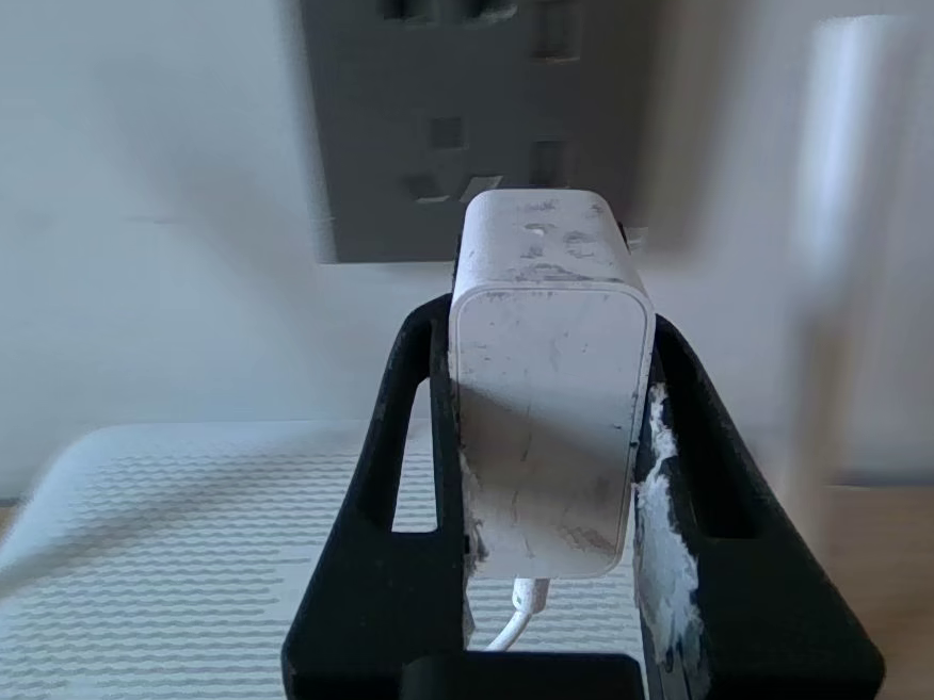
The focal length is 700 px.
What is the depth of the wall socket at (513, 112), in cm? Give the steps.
True span ≈ 8.3 cm
Edges: (307, 112), (648, 112)
Span in pixels = 648 − 307 = 341 px
Distance = focal length × true span ÷ span in pixels = 700 × 8.3 ÷ 341 = 17.0 cm
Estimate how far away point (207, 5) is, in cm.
15.9
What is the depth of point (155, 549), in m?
0.220
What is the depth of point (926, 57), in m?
0.168
